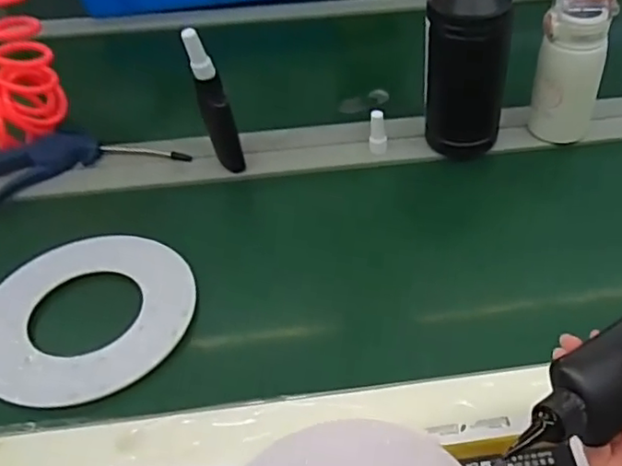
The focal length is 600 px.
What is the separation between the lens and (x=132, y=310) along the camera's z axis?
1.948ft

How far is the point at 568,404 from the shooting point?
30.9 centimetres

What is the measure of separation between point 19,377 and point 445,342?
0.776m

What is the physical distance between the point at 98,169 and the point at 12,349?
241mm

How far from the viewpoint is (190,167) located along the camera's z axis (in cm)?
72.2

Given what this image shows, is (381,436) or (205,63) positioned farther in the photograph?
(205,63)

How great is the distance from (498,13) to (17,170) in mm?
551

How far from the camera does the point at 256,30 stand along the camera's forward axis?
1240mm

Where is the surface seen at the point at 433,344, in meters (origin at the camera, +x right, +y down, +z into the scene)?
(0.237, 0.216, 1.122)

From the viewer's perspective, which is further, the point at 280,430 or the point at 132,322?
the point at 132,322

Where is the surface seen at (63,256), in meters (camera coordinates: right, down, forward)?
(-0.236, 0.026, 0.630)

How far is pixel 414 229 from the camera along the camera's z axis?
101.2 centimetres

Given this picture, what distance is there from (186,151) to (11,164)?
0.189 m

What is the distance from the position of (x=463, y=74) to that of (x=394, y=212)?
349mm

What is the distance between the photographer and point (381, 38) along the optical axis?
4.157 feet

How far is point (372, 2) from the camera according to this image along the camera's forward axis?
3.459ft

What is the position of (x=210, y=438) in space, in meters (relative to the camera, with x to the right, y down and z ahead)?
(-0.077, 0.164, 0.479)

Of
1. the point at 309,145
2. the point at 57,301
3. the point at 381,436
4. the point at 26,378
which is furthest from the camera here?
the point at 309,145

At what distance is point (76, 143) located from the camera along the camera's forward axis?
75.2 centimetres

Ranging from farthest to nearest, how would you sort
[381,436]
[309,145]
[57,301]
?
[309,145], [57,301], [381,436]

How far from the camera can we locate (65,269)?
0.624 meters

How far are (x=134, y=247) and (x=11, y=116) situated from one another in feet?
0.822

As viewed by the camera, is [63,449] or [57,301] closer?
[63,449]
